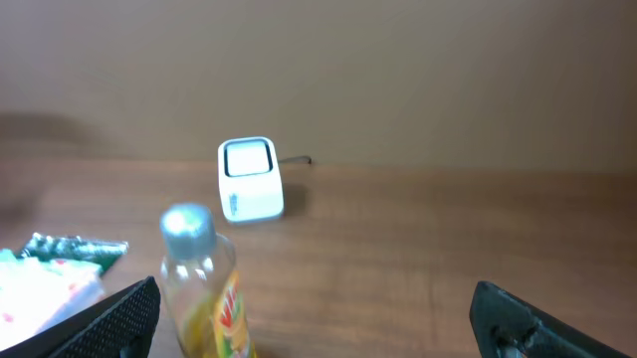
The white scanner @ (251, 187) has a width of 9 centimeters.
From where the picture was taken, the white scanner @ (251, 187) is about 46 centimeters away.
